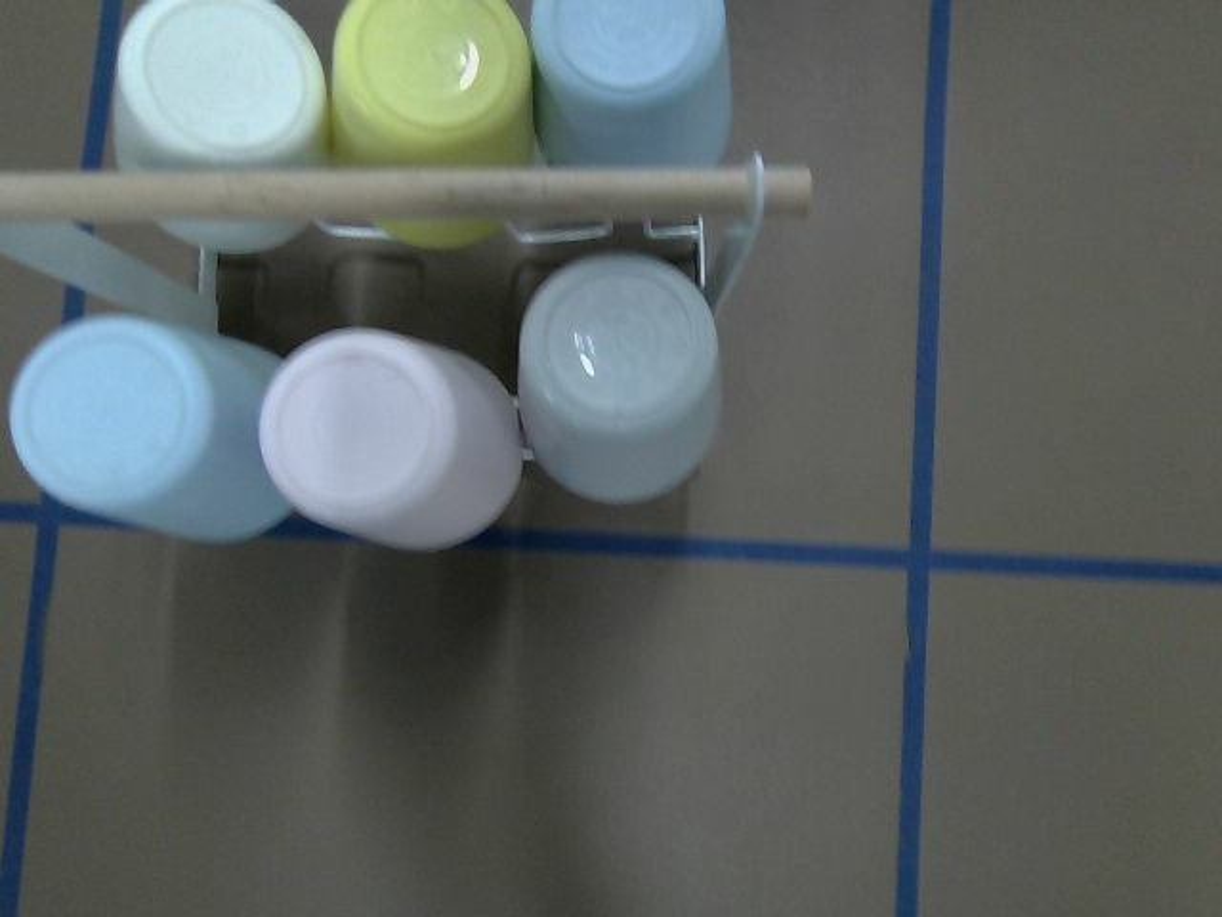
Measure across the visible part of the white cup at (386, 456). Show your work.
Real size ~ 5.9 cm
Edges: (362, 535), (423, 342)
Apparent size = sqrt((423 - 362)**2 + (535 - 342)**2) = 202 px
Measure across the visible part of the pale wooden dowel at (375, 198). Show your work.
Real size ~ 1.2 cm
Edges: (375, 171), (376, 218)
Apparent size = sqrt((376 - 375)**2 + (218 - 171)**2) = 47 px
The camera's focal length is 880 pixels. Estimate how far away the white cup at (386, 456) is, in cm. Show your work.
Depth = focal length * real size / apparent size = 880 * 5.9 / 202 = 25.7 cm
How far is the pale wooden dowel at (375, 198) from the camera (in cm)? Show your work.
Depth = focal length * real size / apparent size = 880 * 1.2 / 47 = 22.5 cm
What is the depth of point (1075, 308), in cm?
41.5
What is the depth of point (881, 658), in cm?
40.2
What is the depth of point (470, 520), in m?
0.299
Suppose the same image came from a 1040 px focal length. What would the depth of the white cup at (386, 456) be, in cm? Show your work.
Depth = focal length * real size / apparent size = 1040 * 5.9 / 202 = 30.4 cm
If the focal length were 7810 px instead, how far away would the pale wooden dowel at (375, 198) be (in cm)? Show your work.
Depth = focal length * real size / apparent size = 7810 * 1.2 / 47 = 199.4 cm
